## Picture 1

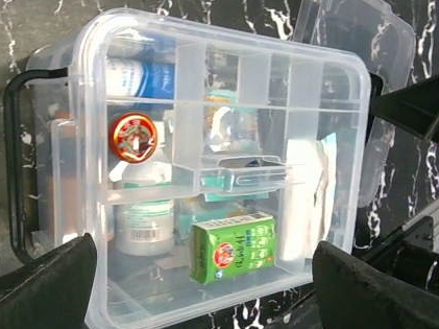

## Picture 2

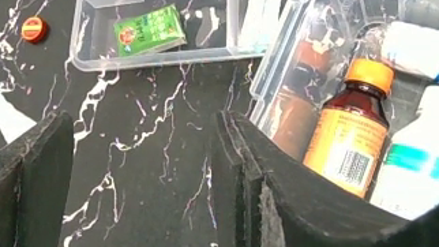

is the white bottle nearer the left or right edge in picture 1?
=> Left.
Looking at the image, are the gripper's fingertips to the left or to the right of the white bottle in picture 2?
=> Left.
